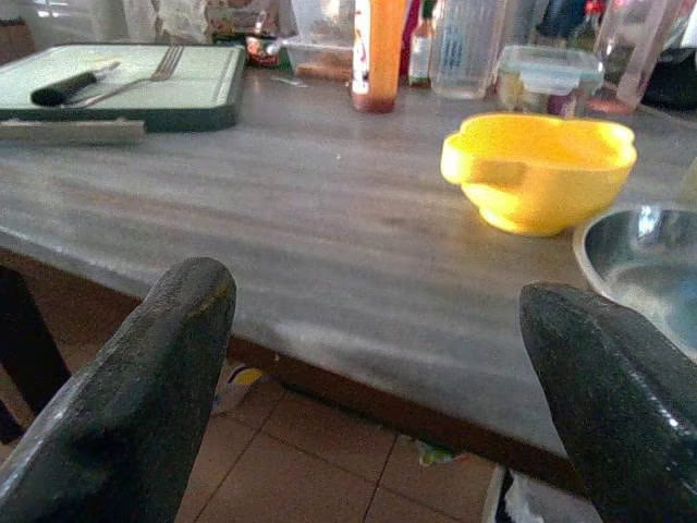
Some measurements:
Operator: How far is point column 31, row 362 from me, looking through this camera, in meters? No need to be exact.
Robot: 0.58
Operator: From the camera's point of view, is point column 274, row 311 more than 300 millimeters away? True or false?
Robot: False
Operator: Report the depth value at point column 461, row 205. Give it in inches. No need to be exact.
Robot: 13
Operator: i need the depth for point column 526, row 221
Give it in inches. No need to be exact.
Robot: 11
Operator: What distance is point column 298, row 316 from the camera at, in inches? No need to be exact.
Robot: 9
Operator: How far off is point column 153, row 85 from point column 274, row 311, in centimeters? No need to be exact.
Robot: 39
